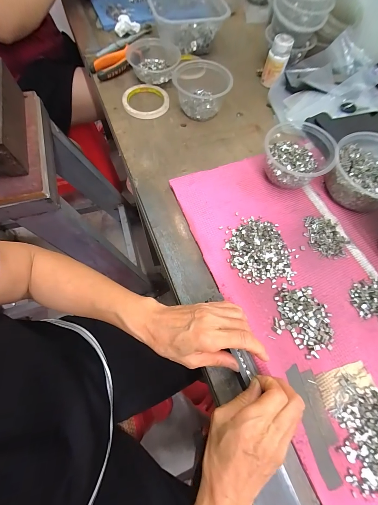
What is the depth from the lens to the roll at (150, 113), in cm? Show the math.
Opposite edges: (121, 101), (169, 101)
True size across the view ≈ 10.3 cm
Size in pixels = 169 − 121 = 48 px
Focal length ≈ 230 px
Depth = focal length × true size / size in pixels = 230 × 10.3 / 48 = 49.4 cm
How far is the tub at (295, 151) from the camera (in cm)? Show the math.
Opposite edges: (264, 155), (335, 155)
True size across the view ≈ 12.4 cm
Size in pixels = 335 − 264 = 71 px
Depth = focal length × true size / size in pixels = 230 × 12.4 / 71 = 40.2 cm
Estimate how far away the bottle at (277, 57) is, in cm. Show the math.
Opposite edges: (286, 34), (268, 88)
True size across the view ≈ 12.6 cm
Size in pixels = √((286 − 268)² + (88 − 34)²) = 57 px
Depth = focal length × true size / size in pixels = 230 × 12.6 / 57 = 50.8 cm
